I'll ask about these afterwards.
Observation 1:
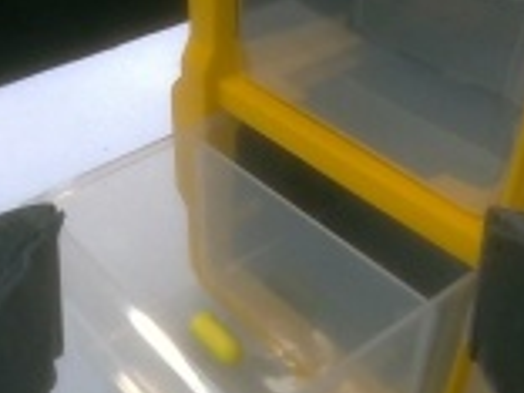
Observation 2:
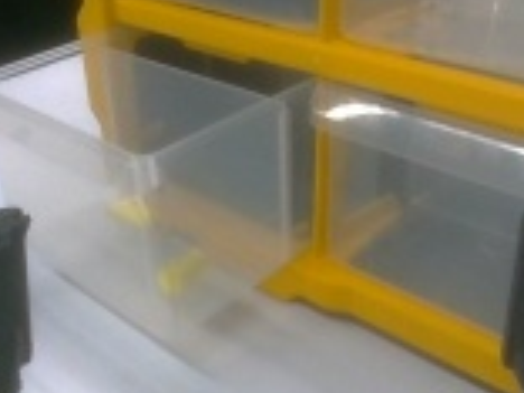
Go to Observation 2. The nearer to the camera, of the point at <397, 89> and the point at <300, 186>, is the point at <397, 89>.
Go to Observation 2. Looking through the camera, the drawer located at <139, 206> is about 23.3 centimetres away.
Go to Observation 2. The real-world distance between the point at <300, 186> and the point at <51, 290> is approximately 13.2 centimetres.
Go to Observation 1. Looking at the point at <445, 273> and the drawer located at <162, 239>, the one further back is the drawer located at <162, 239>.
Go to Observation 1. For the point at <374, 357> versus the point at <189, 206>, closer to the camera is the point at <374, 357>.
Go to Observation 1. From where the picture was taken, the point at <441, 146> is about 22.0 centimetres away.
